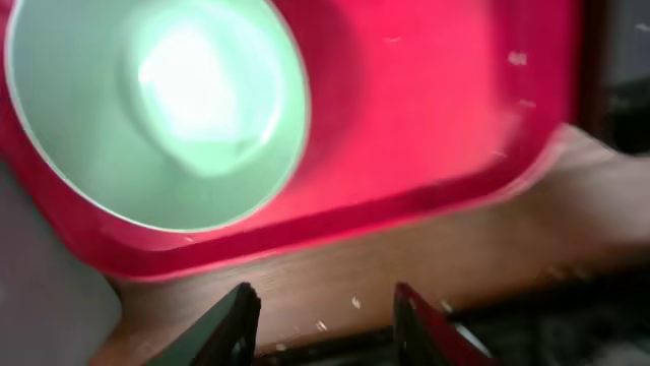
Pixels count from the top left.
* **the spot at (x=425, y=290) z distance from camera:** 0.247 m
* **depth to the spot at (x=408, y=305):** 0.078 m
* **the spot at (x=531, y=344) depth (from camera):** 0.241 m
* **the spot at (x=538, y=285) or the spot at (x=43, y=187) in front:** the spot at (x=43, y=187)
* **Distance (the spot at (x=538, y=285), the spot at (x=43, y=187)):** 0.345 m
